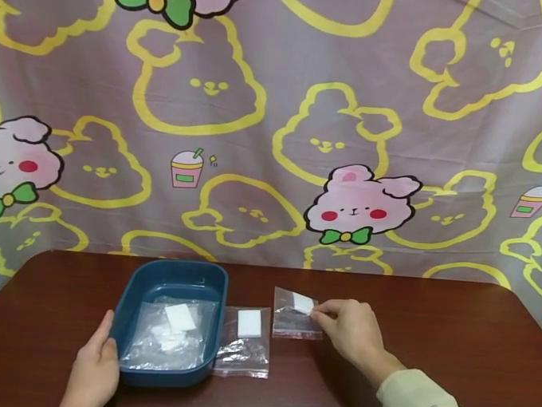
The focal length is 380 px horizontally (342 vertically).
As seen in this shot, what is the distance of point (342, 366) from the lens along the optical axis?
57.4 cm

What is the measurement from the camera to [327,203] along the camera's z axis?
0.68 metres

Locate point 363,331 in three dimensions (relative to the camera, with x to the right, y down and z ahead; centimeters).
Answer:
(12.7, 19.4, 50.3)

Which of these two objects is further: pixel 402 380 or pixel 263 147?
pixel 263 147

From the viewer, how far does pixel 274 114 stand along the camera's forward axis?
1.896ft

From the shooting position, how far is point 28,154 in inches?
25.70

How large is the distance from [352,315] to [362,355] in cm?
6.3

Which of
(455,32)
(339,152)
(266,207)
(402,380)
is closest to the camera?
(402,380)

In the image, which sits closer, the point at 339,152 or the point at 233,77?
the point at 233,77

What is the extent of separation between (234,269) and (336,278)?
219 millimetres

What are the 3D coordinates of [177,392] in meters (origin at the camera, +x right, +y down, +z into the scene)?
(-0.133, 0.298, 0.519)

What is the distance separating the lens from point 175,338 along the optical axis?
58.1 centimetres

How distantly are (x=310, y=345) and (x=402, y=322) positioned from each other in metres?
0.21

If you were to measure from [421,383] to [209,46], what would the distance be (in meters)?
0.55

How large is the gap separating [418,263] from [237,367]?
43.2cm

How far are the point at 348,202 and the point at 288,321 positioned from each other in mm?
255

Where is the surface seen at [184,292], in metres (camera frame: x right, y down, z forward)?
(-0.157, 0.179, 0.673)

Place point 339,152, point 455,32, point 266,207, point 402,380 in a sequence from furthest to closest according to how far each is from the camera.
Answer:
point 266,207, point 339,152, point 455,32, point 402,380

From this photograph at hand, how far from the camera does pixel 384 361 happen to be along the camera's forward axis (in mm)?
471

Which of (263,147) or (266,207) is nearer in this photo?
(263,147)

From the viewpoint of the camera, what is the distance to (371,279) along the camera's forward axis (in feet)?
2.61

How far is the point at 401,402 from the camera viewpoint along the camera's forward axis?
1.293 feet

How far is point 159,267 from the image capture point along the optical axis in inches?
27.00
